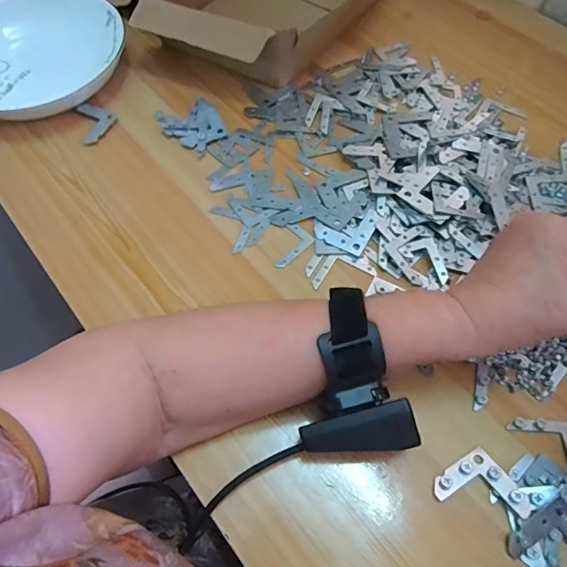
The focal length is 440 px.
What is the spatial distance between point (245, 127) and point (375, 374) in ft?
0.987

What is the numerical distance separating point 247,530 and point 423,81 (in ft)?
1.508

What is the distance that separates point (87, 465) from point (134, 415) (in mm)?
35

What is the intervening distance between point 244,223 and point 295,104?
16.3cm

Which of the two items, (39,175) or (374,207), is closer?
(374,207)

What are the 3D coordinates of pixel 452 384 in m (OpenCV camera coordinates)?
(0.121, 0.073, 0.322)

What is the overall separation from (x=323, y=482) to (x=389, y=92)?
0.391 m

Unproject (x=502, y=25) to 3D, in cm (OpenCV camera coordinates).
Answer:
(25.5, -30.2, 54.9)

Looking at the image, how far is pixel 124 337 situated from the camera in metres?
0.255

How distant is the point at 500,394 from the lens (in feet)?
1.042

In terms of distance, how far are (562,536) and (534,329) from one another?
5.24 inches

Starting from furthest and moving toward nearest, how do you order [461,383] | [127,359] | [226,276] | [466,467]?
1. [226,276]
2. [461,383]
3. [466,467]
4. [127,359]

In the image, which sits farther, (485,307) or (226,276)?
(226,276)

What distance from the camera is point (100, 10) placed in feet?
1.715

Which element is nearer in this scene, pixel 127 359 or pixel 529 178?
pixel 127 359

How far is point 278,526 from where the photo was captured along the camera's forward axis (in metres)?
0.277

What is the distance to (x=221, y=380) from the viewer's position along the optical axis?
0.254 m

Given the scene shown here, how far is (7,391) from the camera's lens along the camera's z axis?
0.197 metres

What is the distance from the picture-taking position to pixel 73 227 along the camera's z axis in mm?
422

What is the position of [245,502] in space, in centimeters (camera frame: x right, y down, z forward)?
(-2.5, 14.5, 28.4)

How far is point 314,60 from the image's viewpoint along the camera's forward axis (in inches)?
19.78

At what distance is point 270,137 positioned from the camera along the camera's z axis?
44.9 cm

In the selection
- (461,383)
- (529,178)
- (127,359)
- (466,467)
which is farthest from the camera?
(529,178)
